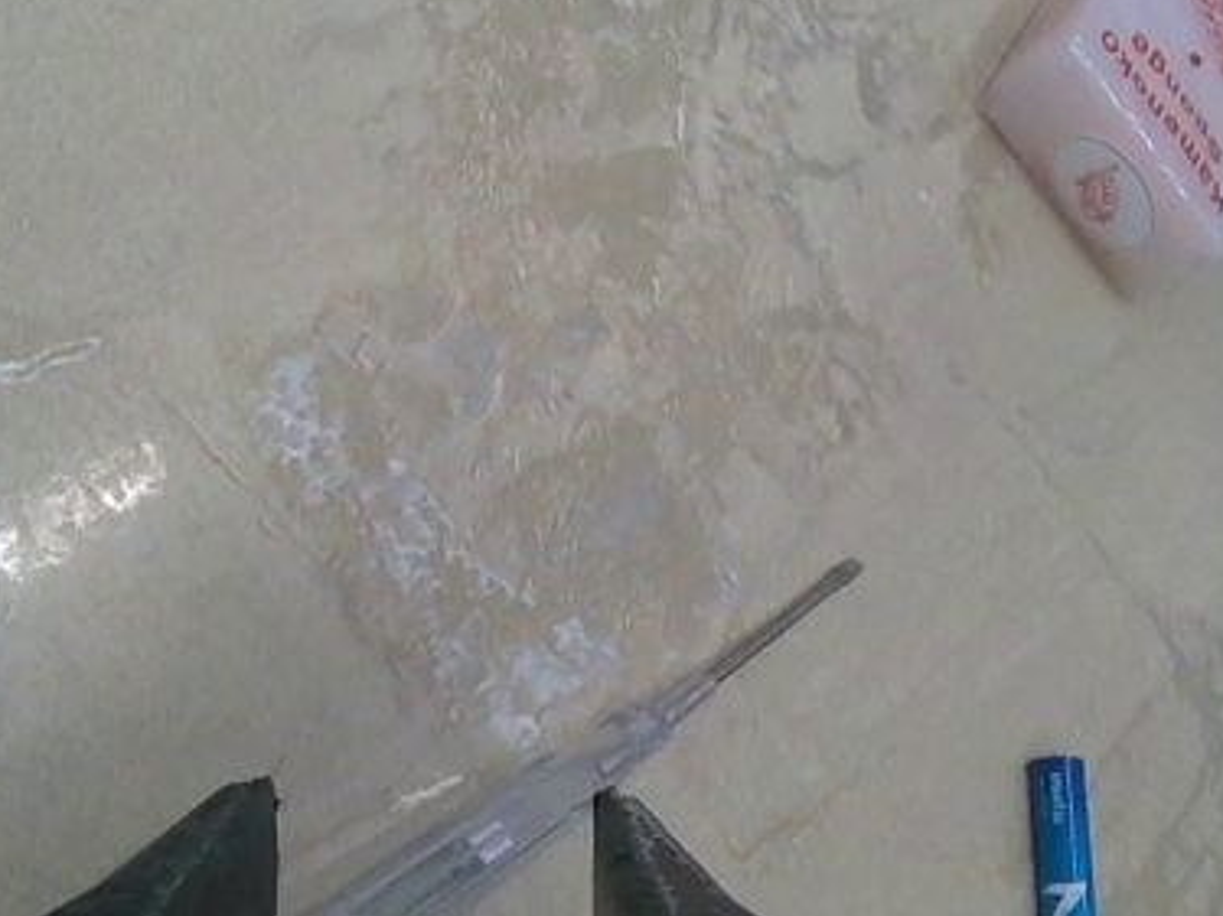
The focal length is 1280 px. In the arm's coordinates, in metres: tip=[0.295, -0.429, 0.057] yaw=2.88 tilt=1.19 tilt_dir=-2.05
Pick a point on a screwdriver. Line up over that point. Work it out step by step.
Screwdriver: pixel (409, 894)
Spot straight below the gripper: (301, 857)
Offset right in the picture ≈ 0.017 m
Offset up in the picture ≈ -0.005 m
Picture right, in the arm's axes = (cos(yaw), sin(yaw)) = (cos(2.88), sin(2.88)) = (-0.966, 0.259)
Picture up, in the arm's axes = (-sin(yaw), cos(yaw)) = (-0.259, -0.966)
Move = offset right × picture right + offset up × picture up = 0.017 × (-0.966, 0.259) + (-0.005) × (-0.259, -0.966) = (-0.015, 0.009) m
Target = tip + move = (0.295, -0.429) + (-0.015, 0.009) = (0.280, -0.420) m
Distance to move = √((-0.015)² + 0.009²) = 0.017 m
Lined up before the move (within 0.02 m)? 0.017 < 0.02, so yes
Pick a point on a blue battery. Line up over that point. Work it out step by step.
Blue battery: pixel (1061, 832)
Spot straight below the gripper: (301, 857)
Offset right in the picture ≈ 0.163 m
Offset up in the picture ≈ 0.013 m
Picture right, in the arm's axes = (cos(yaw), sin(yaw)) = (cos(2.88), sin(2.88)) = (-0.966, 0.259)
Picture up, in the arm's axes = (-sin(yaw), cos(yaw)) = (-0.259, -0.966)
Move = offset right × picture right + offset up × picture up = 0.163 × (-0.966, 0.259) + 0.013 × (-0.259, -0.966) = (-0.161, 0.030) m
Target = tip + move = (0.295, -0.429) + (-0.161, 0.030) = (0.134, -0.399) m
Distance to move = √((-0.161)² + 0.030²) = 0.164 m
Lined up before the move (within 0.02 m)? 0.164 ≥ 0.02, so no
